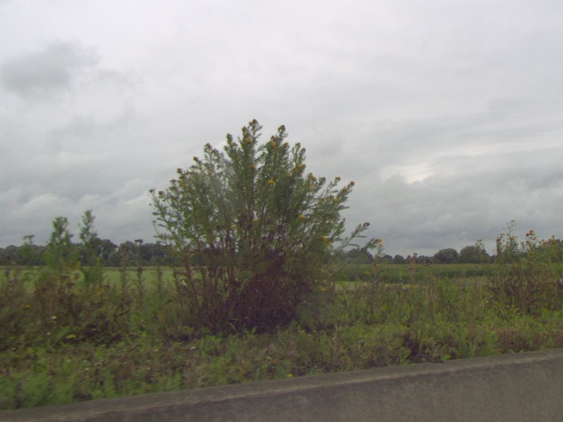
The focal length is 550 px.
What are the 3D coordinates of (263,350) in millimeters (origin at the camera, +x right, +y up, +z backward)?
(-117, -840, -3436)

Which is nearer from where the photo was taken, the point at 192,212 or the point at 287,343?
the point at 287,343

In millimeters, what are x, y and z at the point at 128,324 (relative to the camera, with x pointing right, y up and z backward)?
(-1099, -781, -3945)

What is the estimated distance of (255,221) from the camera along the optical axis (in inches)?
161

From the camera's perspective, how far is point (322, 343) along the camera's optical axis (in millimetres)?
3533

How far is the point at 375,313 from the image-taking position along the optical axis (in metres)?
4.63

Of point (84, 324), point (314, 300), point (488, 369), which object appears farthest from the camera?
point (314, 300)

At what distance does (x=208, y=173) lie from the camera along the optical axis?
4916 mm

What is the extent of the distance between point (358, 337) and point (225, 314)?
3.47 ft

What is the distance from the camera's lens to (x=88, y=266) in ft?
12.6

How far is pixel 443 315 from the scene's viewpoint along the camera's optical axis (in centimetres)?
502

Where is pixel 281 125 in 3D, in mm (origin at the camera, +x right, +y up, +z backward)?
(3, 655, -4490)

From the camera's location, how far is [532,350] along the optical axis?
10.4 ft

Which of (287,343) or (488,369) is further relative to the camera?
(287,343)

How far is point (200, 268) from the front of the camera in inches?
183

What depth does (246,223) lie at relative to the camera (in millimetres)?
4400

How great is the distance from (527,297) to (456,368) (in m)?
3.75

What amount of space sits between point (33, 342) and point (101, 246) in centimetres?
100

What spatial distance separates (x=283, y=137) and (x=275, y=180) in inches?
14.4

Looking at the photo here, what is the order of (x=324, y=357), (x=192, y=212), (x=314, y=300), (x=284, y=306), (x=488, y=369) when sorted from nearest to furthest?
1. (x=488, y=369)
2. (x=324, y=357)
3. (x=284, y=306)
4. (x=192, y=212)
5. (x=314, y=300)

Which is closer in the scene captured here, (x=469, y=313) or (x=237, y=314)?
(x=237, y=314)

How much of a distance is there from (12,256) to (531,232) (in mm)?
5420

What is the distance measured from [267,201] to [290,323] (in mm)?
903
